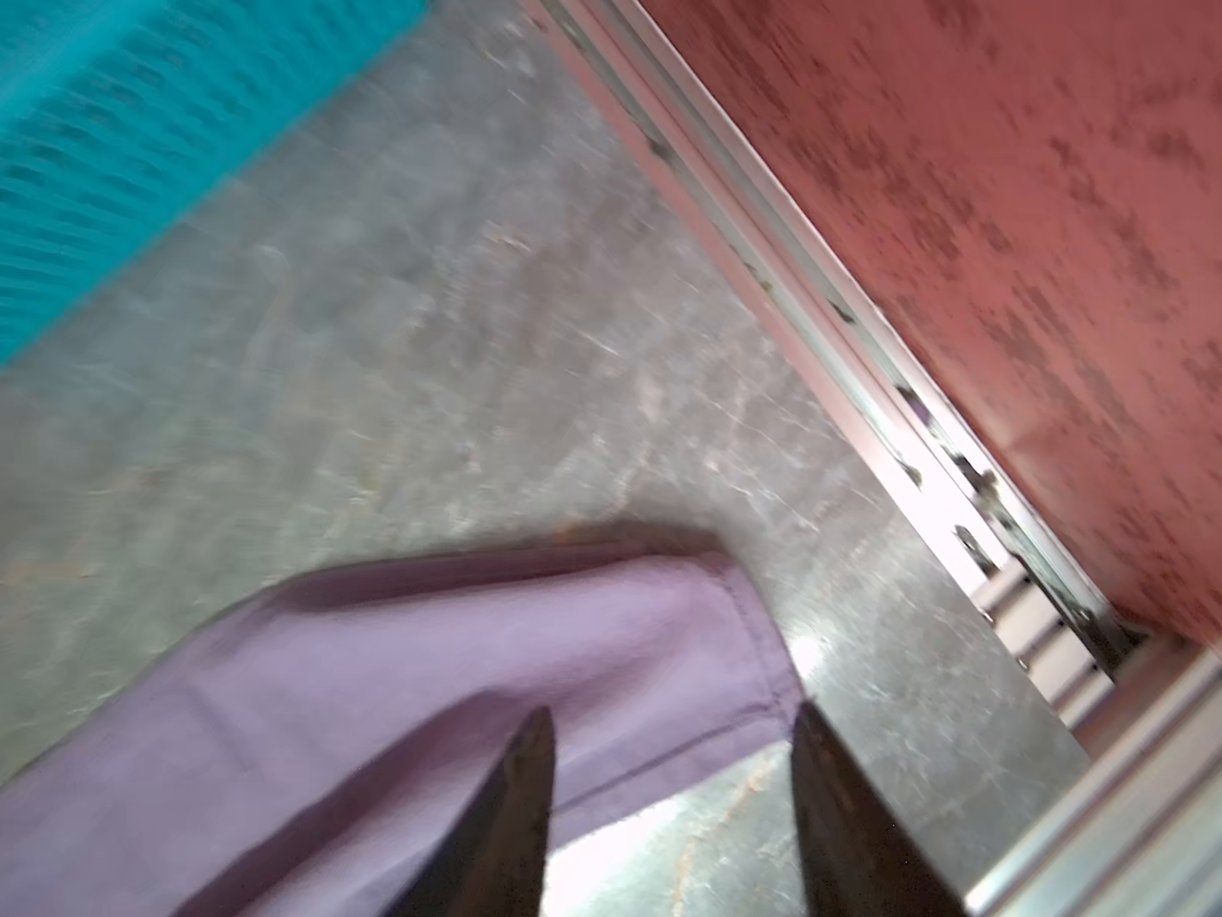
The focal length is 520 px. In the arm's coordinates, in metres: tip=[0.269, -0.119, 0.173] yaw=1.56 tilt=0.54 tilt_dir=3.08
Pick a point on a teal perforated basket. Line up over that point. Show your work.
Teal perforated basket: pixel (107, 103)
Where the gripper would land: (658, 586)
Gap right in the image ≈ -0.195 m
Gap up in the image ≈ 0.168 m
Image right, in the arm's axes = (cos(yaw), sin(yaw)) = (cos(1.56), sin(1.56)) = (0.011, 1.000)
Image up, in the arm's axes = (-sin(yaw), cos(yaw)) = (-1.000, 0.011)
Move = gap right × image right + gap up × image up = -0.195 × (0.011, 1.000) + 0.168 × (-1.000, 0.011) = (-0.170, -0.193) m
Target = tip + move = (0.269, -0.119) + (-0.170, -0.193) = (0.099, -0.312) m
Distance to move = √((-0.170)² + (-0.193)²) = 0.257 m
Lined up to begin with (within 0.02 m)? 0.257 ≥ 0.02, so no
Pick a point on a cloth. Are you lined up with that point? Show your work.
Cloth: pixel (270, 781)
Where the gripper would land: (658, 586)
Gap right in the image ≈ -0.187 m
Gap up in the image ≈ -0.088 m
Image right, in the arm's axes = (cos(yaw), sin(yaw)) = (cos(1.56), sin(1.56)) = (0.011, 1.000)
Image up, in the arm's axes = (-sin(yaw), cos(yaw)) = (-1.000, 0.011)
Move = gap right × image right + gap up × image up = -0.187 × (0.011, 1.000) + (-0.088) × (-1.000, 0.011) = (0.086, -0.188) m
Target = tip + move = (0.269, -0.119) + (0.086, -0.188) = (0.355, -0.307) m
Distance to move = √(0.086² + (-0.188)²) = 0.207 m
Lined up (within 0.02 m)? 0.207 ≥ 0.02, so no
